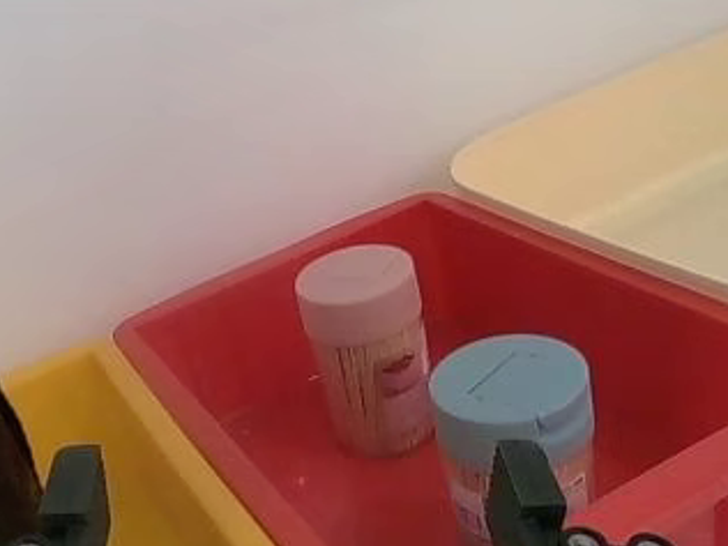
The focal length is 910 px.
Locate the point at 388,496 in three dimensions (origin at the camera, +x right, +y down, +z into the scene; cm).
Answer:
(1.0, 9.4, 37.5)

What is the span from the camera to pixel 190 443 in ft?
1.034

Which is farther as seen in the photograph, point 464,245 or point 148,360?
point 464,245

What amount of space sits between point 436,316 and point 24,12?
24.6 centimetres

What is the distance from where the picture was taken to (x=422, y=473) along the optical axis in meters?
0.386

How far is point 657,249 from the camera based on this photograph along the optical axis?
21.64 inches

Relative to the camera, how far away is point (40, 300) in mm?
431

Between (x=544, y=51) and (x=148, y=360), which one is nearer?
(x=148, y=360)

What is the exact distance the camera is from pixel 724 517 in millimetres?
273

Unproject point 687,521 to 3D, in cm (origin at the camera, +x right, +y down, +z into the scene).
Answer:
(9.4, 7.3, 26.5)

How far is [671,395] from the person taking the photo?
1.138 ft

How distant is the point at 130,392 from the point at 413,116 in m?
0.247

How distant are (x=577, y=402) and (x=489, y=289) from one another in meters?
0.162

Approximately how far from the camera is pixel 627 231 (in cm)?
57.7

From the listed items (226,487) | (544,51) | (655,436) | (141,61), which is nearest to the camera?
(226,487)

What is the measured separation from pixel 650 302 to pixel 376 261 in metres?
0.113

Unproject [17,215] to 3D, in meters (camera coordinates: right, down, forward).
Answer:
(-0.162, -0.027, 0.416)

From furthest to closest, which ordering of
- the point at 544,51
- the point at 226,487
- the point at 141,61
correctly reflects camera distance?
the point at 544,51 > the point at 141,61 > the point at 226,487

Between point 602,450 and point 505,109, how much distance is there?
256mm

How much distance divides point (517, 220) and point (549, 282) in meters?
0.043

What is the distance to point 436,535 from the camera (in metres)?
0.348

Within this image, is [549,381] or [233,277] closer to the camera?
[549,381]

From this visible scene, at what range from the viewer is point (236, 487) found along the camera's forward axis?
282 millimetres
